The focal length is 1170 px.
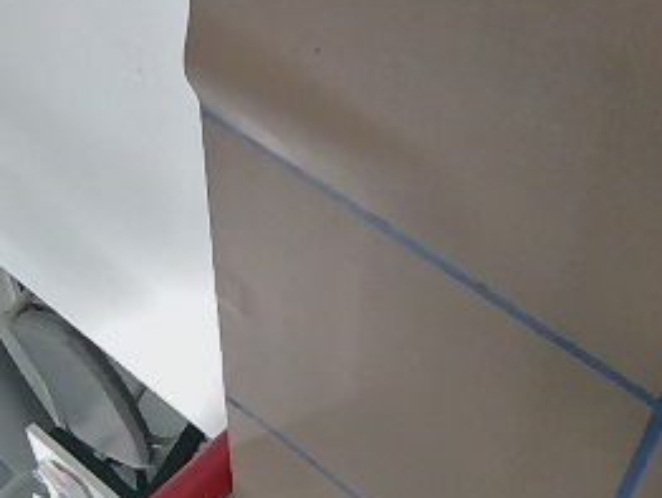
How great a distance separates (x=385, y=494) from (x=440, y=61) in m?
0.515

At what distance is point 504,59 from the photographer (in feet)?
2.081

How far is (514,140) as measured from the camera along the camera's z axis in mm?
667

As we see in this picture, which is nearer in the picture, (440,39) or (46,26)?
(440,39)

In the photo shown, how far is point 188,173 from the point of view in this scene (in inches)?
46.35

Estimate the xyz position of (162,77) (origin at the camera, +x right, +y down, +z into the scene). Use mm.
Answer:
(-158, -161, 1102)

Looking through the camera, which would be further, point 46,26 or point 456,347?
point 46,26

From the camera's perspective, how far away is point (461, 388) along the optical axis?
86.3 cm

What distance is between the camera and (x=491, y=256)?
0.746 meters

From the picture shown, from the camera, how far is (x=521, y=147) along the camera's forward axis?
0.667 m

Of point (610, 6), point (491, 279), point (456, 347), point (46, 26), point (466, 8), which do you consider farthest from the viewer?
point (46, 26)

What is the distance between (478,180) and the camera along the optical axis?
2.327 ft

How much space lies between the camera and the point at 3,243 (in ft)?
5.564

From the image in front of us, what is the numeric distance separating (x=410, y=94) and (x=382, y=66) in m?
0.024

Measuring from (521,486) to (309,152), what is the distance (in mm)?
304

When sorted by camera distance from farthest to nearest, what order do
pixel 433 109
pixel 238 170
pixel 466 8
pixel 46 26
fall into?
pixel 46 26 → pixel 238 170 → pixel 433 109 → pixel 466 8

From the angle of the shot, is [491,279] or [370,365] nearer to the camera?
[491,279]

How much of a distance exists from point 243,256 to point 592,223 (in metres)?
0.382

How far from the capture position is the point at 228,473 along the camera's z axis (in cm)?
141.5

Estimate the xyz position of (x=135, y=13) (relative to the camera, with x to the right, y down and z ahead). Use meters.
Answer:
(-0.179, -0.214, 1.070)

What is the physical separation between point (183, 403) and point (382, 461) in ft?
1.924

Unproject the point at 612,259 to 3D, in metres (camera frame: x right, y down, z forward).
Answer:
(0.160, 0.006, 0.670)

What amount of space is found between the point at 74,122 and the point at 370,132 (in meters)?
0.619
